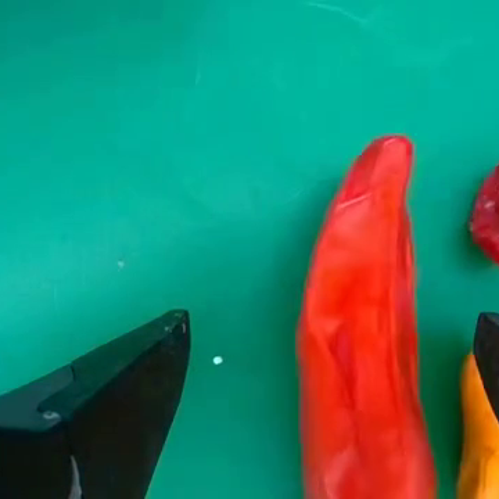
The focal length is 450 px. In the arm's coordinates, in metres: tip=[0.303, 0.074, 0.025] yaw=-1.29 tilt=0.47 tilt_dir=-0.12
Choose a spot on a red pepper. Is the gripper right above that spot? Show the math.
Red pepper: pixel (363, 430)
Spot straight below the gripper: (314, 331)
Error right in the picture ≈ 0.012 m
Error up in the picture ≈ -0.024 m
Picture right, in the arm's axes = (cos(yaw), sin(yaw)) = (cos(-1.29), sin(-1.29)) = (0.277, -0.961)
Picture up, in the arm's axes = (-sin(yaw), cos(yaw)) = (0.961, 0.277)
Move = error right * picture right + error up * picture up = 0.012 * (0.277, -0.961) + (-0.024) * (0.961, 0.277) = (-0.020, -0.018) m
New position = tip + move = (0.303, 0.074) + (-0.020, -0.018) = (0.283, 0.056) m
Length of the move = sqrt((-0.020)^2 + (-0.018)^2) = 0.027 m
Lined up (within 0.02 m)? 0.027 >= 0.02, so no
